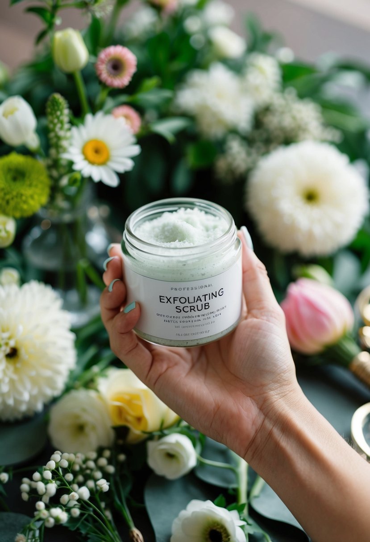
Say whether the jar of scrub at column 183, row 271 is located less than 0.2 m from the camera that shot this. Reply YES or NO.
NO

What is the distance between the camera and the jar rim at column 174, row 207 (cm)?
46.8 cm

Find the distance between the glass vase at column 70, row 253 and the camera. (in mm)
554 mm

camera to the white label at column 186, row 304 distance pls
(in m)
0.413 m

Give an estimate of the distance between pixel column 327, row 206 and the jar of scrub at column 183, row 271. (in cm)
20.7 cm

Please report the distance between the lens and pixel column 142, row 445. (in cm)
47.3 cm

